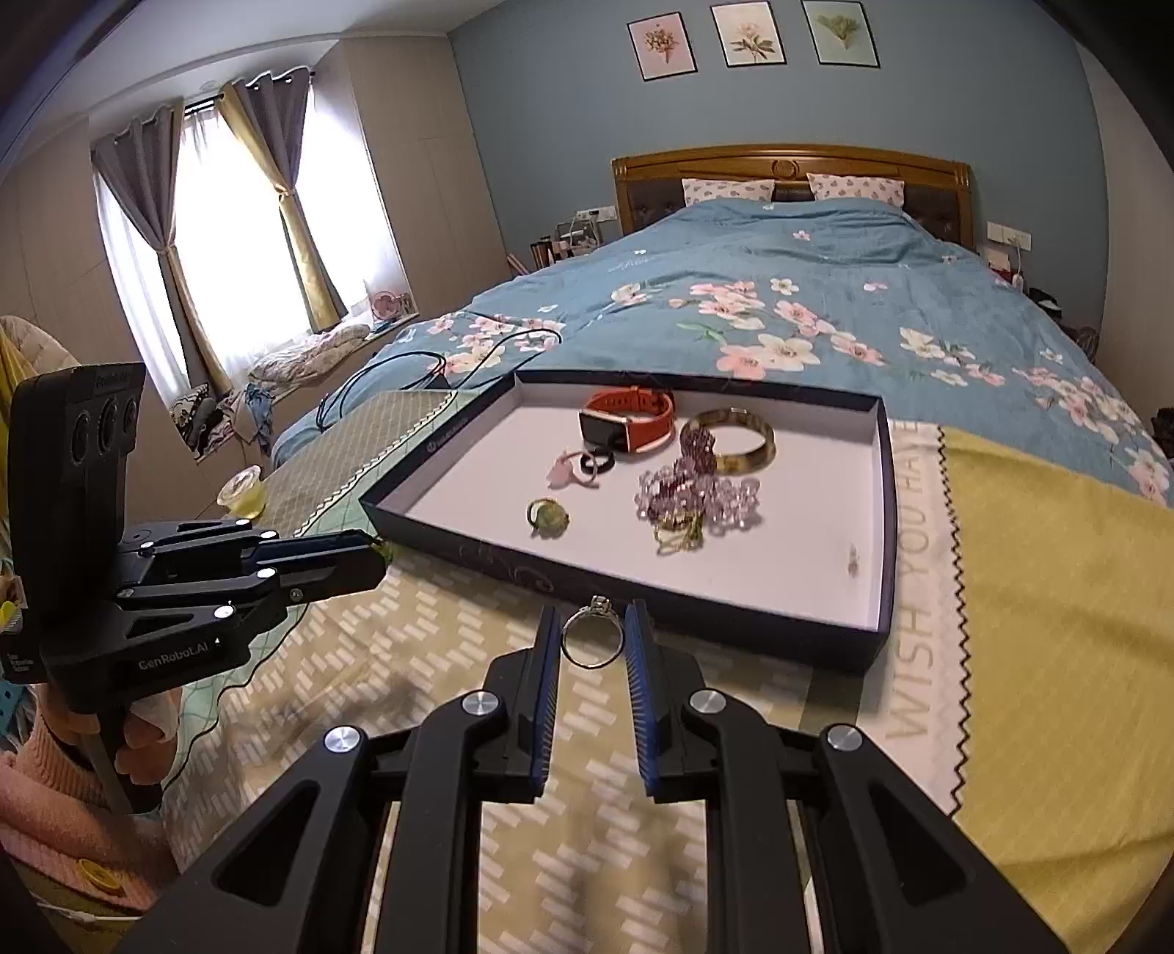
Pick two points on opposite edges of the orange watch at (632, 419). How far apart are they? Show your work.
Real span ≈ 6.4 cm
Edge pixels: (580, 419), (673, 419)
Span in pixels = 673 - 580 = 93 px
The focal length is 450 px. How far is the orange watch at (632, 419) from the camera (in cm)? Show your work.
Distance = focal length · real span / span in pixels = 450 · 6.4 / 93 = 31.0 cm
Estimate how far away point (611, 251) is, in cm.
147.9
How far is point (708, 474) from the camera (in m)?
0.255
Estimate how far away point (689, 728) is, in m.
0.076
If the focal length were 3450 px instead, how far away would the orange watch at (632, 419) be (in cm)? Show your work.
Distance = focal length · real span / span in pixels = 3450 · 6.4 / 93 = 237.4 cm
